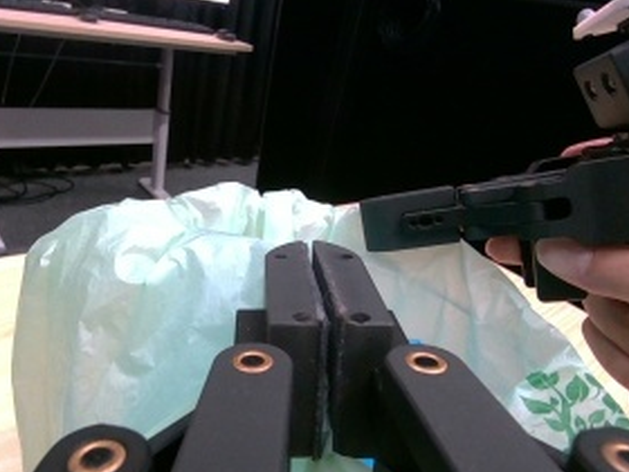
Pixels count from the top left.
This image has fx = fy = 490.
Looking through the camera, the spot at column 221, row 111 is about 103 inches away.
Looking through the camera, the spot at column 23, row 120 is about 68 inches away.
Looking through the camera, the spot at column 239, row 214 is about 7 inches away.
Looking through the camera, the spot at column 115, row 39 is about 61 inches away.
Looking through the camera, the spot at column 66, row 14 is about 62 inches away.
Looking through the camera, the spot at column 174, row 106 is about 96 inches away.
